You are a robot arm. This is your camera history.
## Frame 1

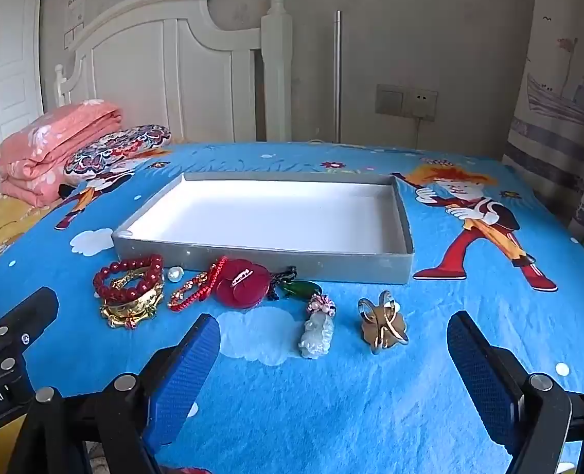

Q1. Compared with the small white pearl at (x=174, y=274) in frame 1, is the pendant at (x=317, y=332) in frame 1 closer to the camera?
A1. Yep

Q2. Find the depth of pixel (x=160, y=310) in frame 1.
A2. 24.8 cm

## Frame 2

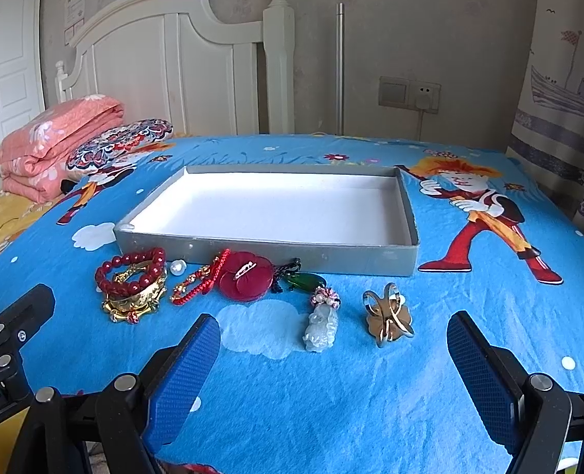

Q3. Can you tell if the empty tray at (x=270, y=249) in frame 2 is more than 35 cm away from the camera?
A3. Nope

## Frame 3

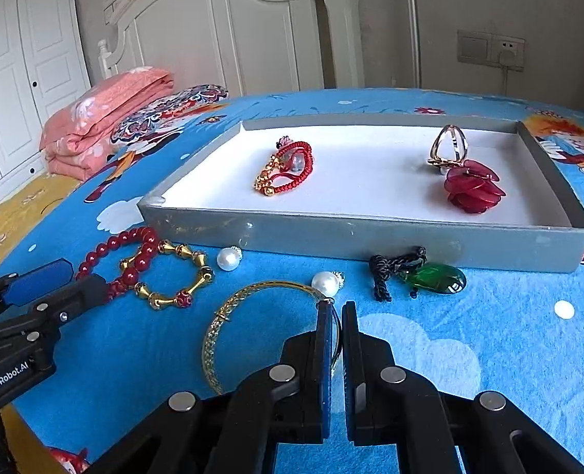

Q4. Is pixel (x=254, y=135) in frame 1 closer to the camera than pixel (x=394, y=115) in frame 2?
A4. Nope

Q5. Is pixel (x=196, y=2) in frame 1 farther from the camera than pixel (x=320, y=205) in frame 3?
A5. Yep

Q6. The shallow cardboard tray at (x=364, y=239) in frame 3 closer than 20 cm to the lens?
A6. Yep

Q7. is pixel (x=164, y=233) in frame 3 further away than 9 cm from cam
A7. Yep

